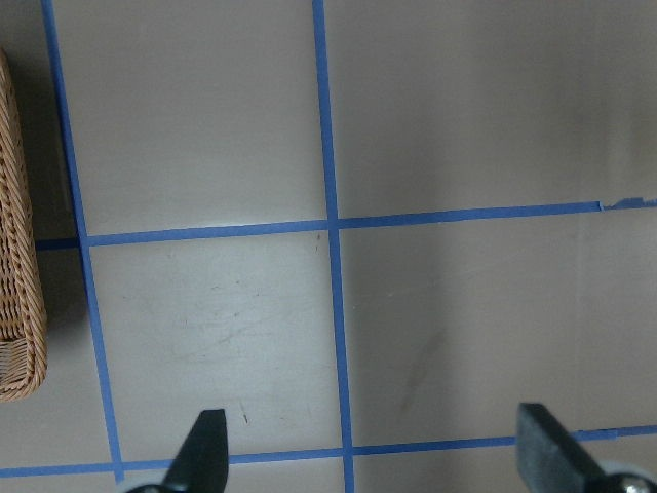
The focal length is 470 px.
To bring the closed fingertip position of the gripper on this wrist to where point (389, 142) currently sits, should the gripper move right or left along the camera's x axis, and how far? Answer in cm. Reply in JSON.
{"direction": "right", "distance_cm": 4.0}

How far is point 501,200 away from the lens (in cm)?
44.8

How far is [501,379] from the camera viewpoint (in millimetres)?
479

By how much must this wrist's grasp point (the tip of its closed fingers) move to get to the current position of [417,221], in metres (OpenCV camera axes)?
(0.068, -0.081, 0.290)

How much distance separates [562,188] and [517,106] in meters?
0.088

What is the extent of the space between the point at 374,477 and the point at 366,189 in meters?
0.300

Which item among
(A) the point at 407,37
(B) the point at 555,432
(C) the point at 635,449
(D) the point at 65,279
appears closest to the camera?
(B) the point at 555,432

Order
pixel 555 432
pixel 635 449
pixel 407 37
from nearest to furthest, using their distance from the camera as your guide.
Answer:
1. pixel 555 432
2. pixel 407 37
3. pixel 635 449

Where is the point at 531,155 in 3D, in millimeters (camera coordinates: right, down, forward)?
(184, -84, 441)

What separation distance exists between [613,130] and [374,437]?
1.234ft

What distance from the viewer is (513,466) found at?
496 millimetres

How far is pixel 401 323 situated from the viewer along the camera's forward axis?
1.535ft

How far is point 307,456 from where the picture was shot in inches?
19.34

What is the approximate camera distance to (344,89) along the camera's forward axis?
0.429m

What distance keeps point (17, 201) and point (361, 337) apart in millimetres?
327

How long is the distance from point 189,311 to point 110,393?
12.0cm

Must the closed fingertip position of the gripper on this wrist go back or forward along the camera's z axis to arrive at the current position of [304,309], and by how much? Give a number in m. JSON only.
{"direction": "forward", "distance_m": 0.304}

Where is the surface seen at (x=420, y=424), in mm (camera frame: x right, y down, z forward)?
(90, 184, 487)

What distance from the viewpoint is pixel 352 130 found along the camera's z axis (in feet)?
1.429

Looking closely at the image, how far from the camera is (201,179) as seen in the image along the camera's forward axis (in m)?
0.442

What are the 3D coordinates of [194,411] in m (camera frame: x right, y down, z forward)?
(-0.140, 0.168, 0.481)

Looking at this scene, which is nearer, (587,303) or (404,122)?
(404,122)

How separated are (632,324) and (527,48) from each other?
28.7 centimetres

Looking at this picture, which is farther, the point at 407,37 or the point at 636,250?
the point at 636,250

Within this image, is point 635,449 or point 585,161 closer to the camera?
point 585,161

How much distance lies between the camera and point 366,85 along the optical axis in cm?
42.9

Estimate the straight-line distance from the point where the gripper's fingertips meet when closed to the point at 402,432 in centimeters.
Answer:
35.9
